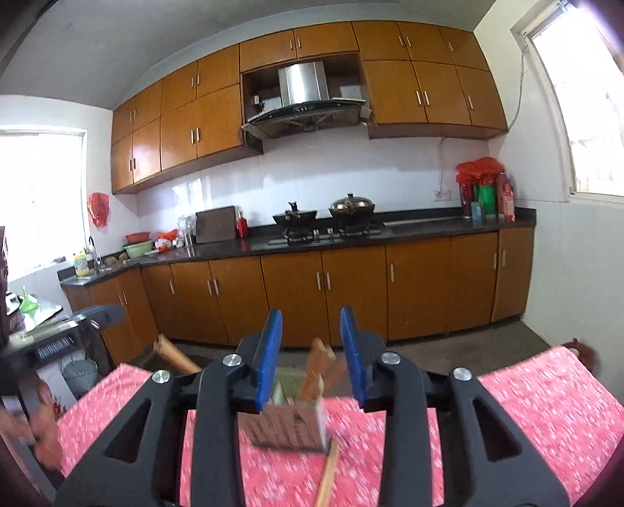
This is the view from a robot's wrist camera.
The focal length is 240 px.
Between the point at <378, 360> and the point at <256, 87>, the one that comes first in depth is the point at <378, 360>.
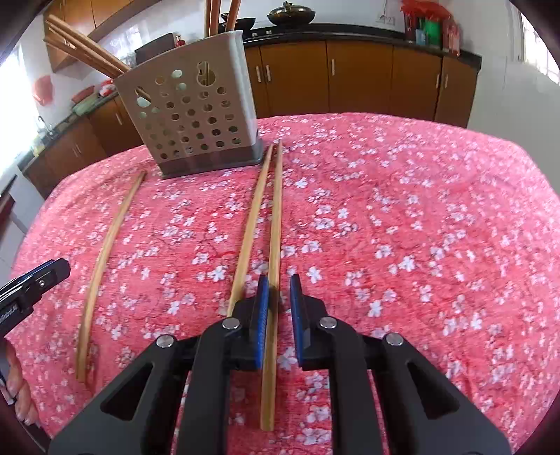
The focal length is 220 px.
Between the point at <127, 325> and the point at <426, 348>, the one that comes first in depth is the point at <426, 348>.
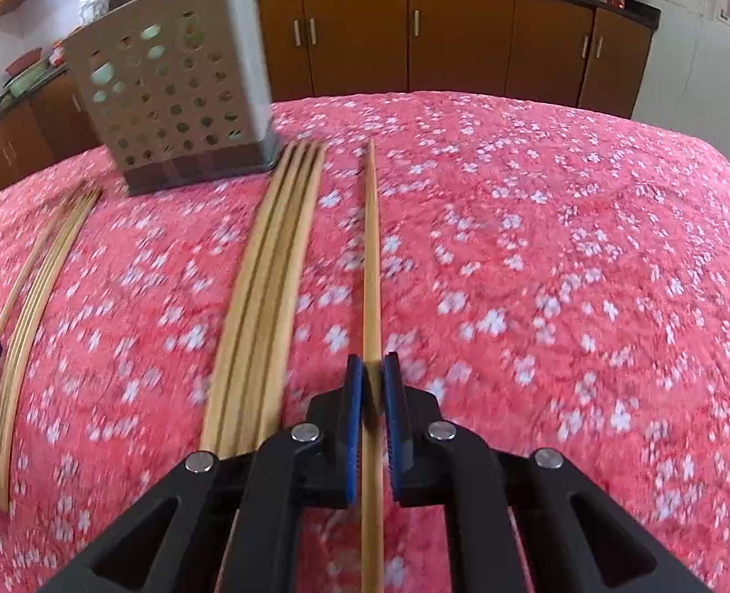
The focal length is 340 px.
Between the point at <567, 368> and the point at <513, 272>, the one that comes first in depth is the point at <567, 368>.
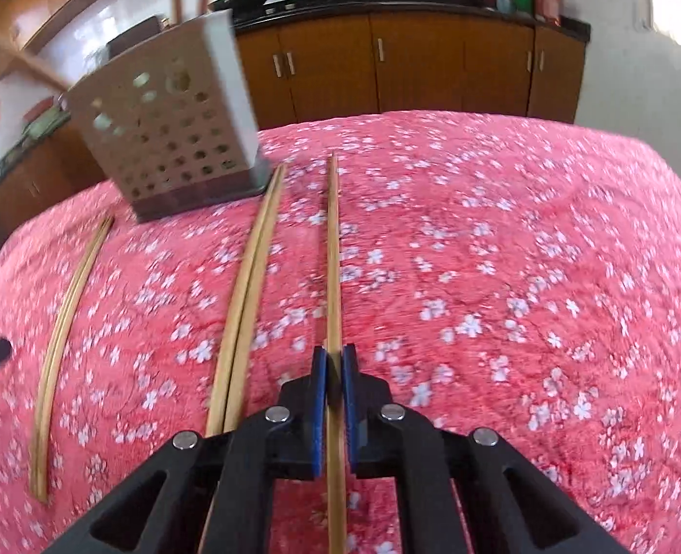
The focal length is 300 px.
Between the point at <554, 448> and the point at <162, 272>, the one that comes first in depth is the point at <554, 448>.
